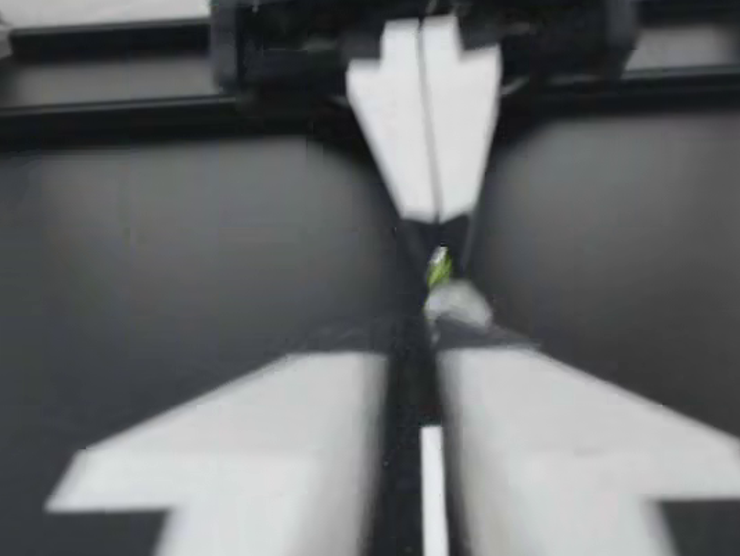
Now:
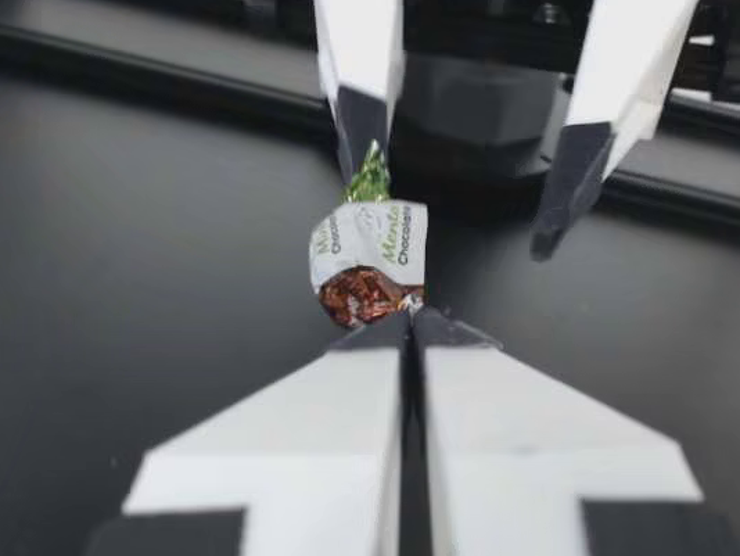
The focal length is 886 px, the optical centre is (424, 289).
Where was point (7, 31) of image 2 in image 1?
[8, 111]
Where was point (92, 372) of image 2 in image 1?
[160, 369]
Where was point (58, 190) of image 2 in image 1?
[91, 232]
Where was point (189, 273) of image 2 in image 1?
[219, 269]
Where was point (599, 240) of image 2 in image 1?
[574, 141]
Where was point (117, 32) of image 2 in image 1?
[102, 85]
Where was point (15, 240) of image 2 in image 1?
[67, 283]
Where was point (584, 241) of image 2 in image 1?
[561, 146]
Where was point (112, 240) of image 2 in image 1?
[147, 260]
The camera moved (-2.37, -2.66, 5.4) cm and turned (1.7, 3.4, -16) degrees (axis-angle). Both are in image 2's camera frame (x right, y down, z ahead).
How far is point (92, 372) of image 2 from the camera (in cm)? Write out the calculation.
Match in image 1: (160, 369)
Lens distortion: small
With the camera's turn undone = (160, 369) rotated by (-1.7, -3.4, 16) degrees = (86, 312)
Shift in y = 312 - 372 = -60 px
Pixels from centre = 312 - 289 = 23 px
Depth = (focal length * move down - pixels from centre * move ahead) / shift = (886 * (-2.66) - 23 * 5.4) / (-60) = (-2356.76 - 124.2) / (-60) = -2480.96 / (-60) = 41.3 cm
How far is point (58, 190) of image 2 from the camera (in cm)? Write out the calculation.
Match in image 1: (91, 232)
Lens distortion: small
With the camera's turn undone = (91, 232) rotated by (-1.7, -3.4, 16) degrees = (57, 158)
Shift in y = 158 - 190 = -32 px
Pixels from centre = 158 - 289 = -131 px
Depth = (focal length * move down - pixels from centre * move ahead) / shift = (886 * (-2.66) - (-131) * 5.4) / (-32) = (-2356.76 - (-707.4)) / (-32) = -1649.36 / (-32) = 51.5 cm
